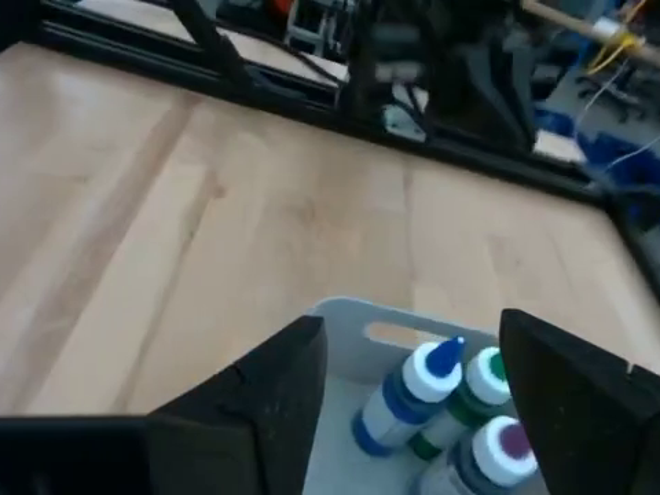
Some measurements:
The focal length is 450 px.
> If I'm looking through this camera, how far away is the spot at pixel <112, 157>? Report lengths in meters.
0.406 meters
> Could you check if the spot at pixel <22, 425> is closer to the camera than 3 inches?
yes
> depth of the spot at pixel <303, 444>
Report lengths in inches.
3.3 inches
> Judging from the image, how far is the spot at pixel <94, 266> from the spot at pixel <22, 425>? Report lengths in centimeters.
32.0 centimeters
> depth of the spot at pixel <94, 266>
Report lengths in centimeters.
32.6 centimeters
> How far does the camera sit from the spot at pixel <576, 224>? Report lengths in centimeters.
53.0 centimeters
